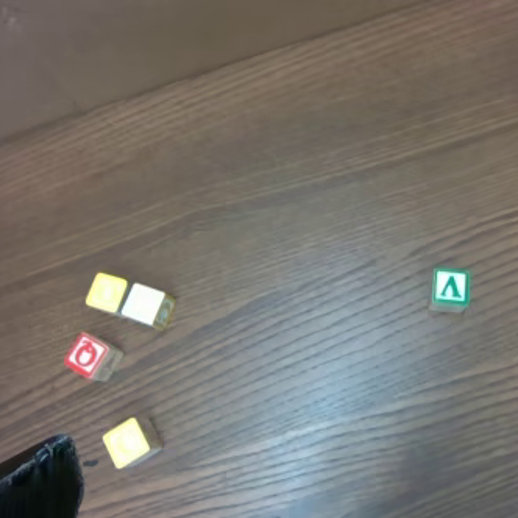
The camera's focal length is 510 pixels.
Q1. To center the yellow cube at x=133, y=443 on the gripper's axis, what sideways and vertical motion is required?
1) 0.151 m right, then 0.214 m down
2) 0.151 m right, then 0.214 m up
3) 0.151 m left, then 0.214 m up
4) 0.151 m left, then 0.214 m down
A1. 4) 0.151 m left, then 0.214 m down

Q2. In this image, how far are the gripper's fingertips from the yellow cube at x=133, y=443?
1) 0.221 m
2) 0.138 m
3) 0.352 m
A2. 3) 0.352 m

